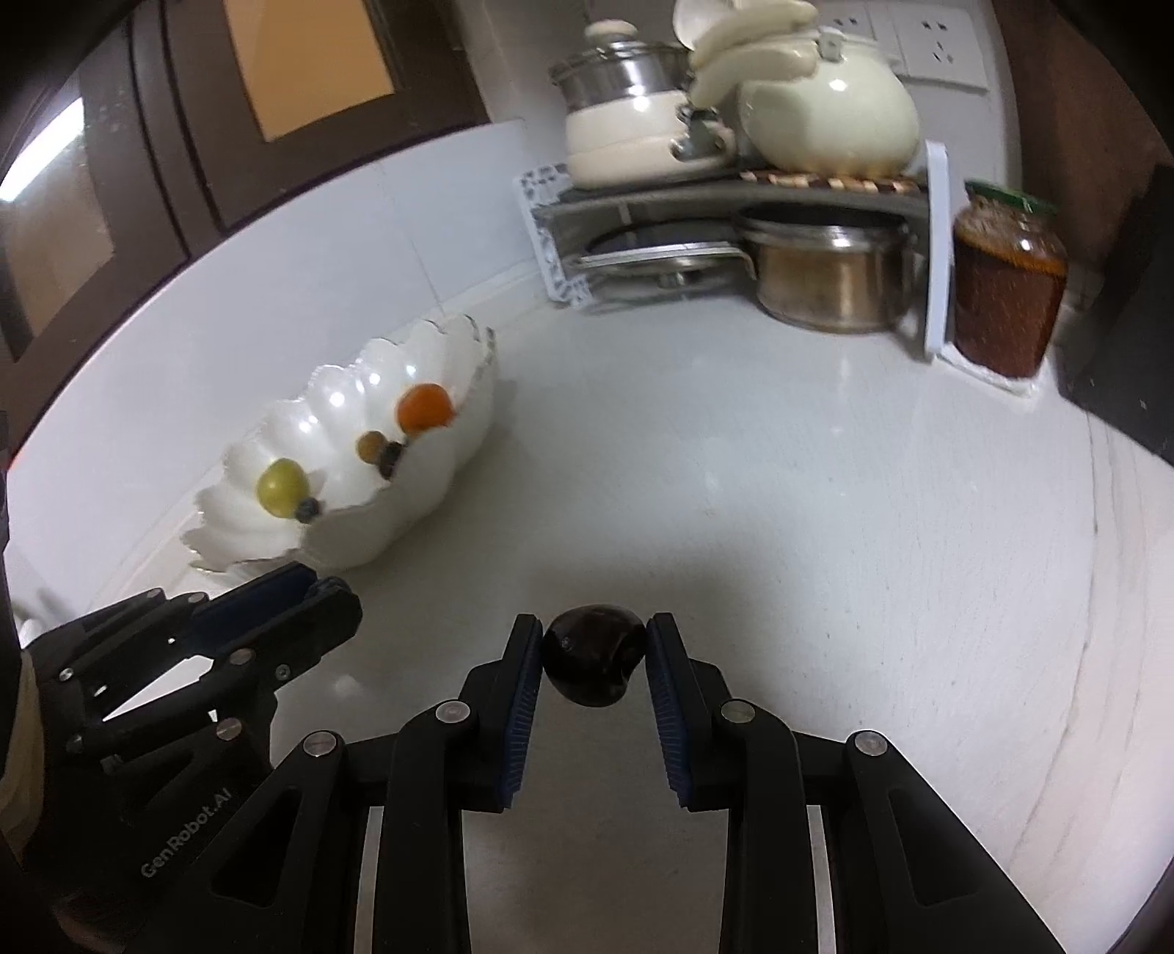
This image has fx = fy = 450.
If you numbered the green round fruit at (283, 485) and the dark wrinkled fruit at (593, 647) from right to left, which would get number 1: the dark wrinkled fruit at (593, 647) or the green round fruit at (283, 485)?
Answer: The dark wrinkled fruit
Which side of the dark wrinkled fruit at (593, 647) needs a block so the green round fruit at (283, 485) can't slide sideways into it, left or right, from the camera's view?
Answer: Left
In a nearest-first ordering of the green round fruit at (283, 485) and the dark wrinkled fruit at (593, 647) by distance from the camera, would placing the dark wrinkled fruit at (593, 647) first be wrong or correct?
Answer: Correct
